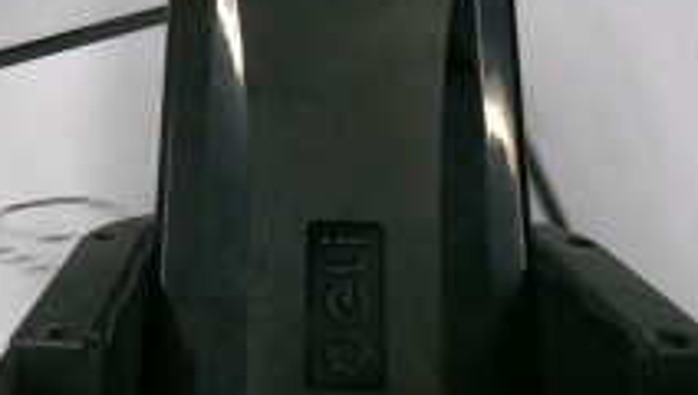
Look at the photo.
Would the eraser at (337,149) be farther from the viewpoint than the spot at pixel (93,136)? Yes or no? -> No
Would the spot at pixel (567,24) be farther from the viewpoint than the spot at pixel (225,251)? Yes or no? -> Yes
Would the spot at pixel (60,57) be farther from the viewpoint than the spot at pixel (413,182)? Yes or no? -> Yes
